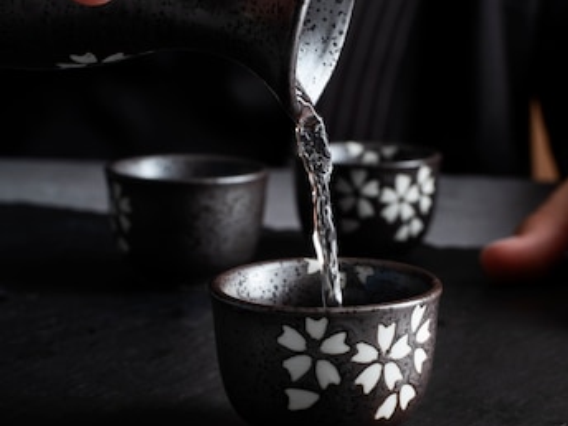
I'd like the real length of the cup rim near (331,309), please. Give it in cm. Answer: 5.3 cm.
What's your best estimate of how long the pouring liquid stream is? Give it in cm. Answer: 5.1 cm.
